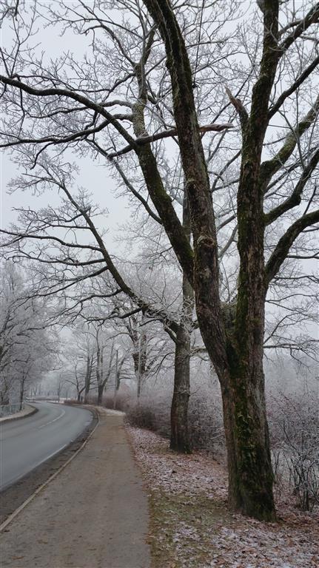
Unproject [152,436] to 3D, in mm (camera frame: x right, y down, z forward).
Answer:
(-271, 6221, 16078)

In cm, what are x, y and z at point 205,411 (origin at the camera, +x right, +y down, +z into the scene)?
(159, 442, 1369)

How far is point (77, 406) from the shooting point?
50562mm

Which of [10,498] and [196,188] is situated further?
[10,498]

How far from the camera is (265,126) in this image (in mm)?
6066

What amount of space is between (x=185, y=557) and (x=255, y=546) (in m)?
0.87

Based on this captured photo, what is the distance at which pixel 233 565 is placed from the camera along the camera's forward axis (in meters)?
4.17

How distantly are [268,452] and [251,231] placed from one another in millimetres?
3268

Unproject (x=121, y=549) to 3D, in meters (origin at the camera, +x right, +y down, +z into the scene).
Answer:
(-0.46, 3.15, 4.68)

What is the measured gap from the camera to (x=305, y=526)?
18.7ft

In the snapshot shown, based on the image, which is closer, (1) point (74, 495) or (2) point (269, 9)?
(2) point (269, 9)

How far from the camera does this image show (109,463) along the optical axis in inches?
415

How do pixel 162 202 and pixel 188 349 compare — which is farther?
pixel 188 349

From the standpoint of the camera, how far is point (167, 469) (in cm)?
946

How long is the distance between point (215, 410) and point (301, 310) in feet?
14.3

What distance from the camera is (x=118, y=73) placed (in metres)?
9.55

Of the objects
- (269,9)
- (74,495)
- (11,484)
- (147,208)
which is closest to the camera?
(269,9)

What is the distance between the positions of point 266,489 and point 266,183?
4.85m

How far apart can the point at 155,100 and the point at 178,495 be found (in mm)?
7908

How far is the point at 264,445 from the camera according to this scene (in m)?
5.69

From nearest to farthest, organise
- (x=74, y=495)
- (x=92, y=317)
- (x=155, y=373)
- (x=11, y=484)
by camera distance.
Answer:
(x=74, y=495), (x=11, y=484), (x=92, y=317), (x=155, y=373)

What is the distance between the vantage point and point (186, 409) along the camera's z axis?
12312 millimetres

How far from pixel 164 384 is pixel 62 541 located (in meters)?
19.9
